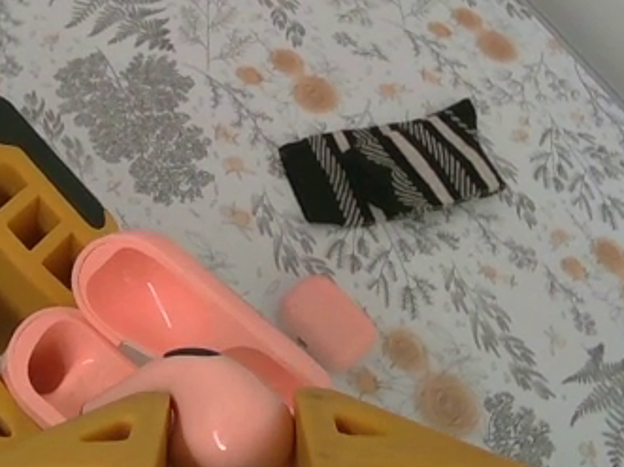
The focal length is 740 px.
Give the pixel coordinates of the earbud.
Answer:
[221, 432]

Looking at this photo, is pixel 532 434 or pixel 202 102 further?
pixel 202 102

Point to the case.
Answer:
(104, 302)

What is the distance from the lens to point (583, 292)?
57.1cm

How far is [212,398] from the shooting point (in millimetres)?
87

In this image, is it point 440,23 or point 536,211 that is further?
point 440,23

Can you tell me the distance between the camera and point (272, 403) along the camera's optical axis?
89mm

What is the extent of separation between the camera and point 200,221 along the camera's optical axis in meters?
0.513

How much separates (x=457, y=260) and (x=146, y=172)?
233 millimetres

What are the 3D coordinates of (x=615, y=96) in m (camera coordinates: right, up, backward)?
(0.278, 0.127, -0.708)

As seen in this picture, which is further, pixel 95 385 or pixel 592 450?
pixel 592 450

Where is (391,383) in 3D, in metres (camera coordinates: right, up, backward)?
(0.048, -0.093, -0.489)

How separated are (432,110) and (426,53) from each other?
0.228 ft

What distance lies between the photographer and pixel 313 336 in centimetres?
47.2

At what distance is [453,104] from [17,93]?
13.89 inches

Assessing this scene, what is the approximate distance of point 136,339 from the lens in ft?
0.470

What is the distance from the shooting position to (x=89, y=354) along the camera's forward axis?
0.142 meters

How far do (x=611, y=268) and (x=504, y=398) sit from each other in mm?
155

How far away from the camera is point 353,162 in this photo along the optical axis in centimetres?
56.7
